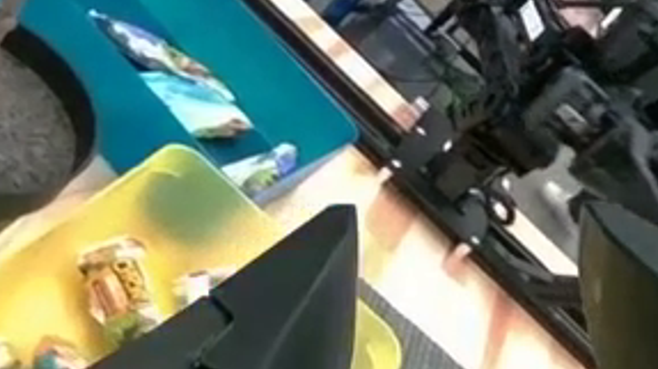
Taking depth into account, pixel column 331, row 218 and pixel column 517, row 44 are 74.6 centimetres apart.
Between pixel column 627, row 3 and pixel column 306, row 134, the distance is 29.1 centimetres.
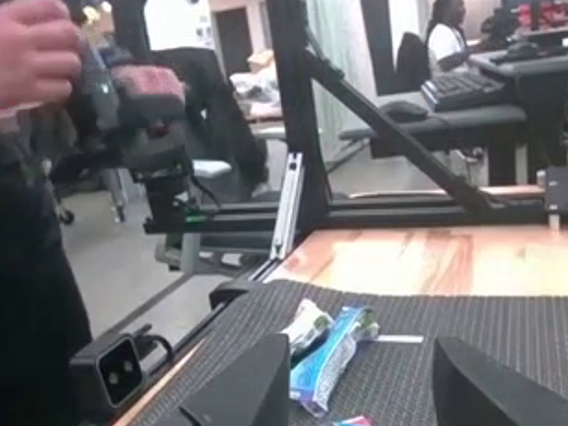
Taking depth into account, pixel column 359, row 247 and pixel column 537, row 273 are 21.9 centimetres apart.
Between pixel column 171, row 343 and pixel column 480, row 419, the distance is 49.1 centimetres.
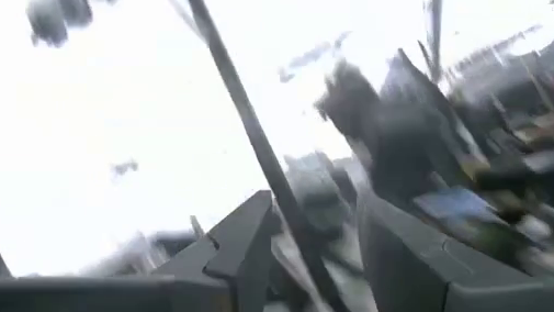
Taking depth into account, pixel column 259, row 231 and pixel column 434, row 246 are 3.6 centimetres apart.
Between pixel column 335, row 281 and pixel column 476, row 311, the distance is 81.1 centimetres.
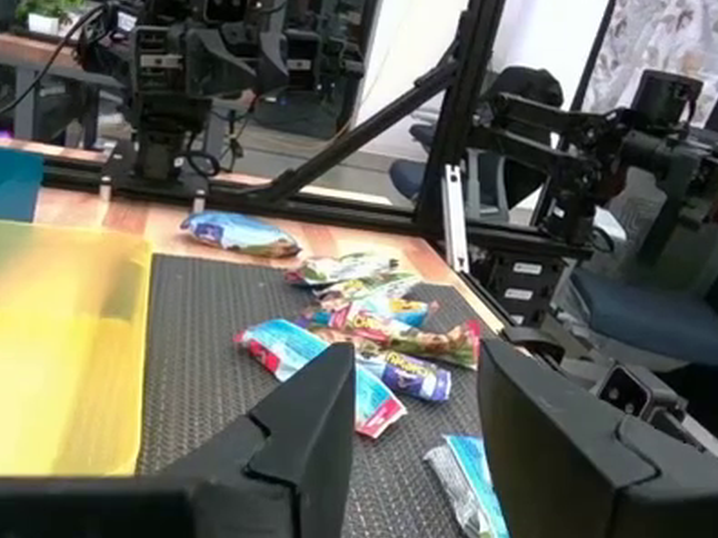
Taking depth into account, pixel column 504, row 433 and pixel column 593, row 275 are 214.1 centimetres apart.
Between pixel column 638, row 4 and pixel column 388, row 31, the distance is 174.7 centimetres.
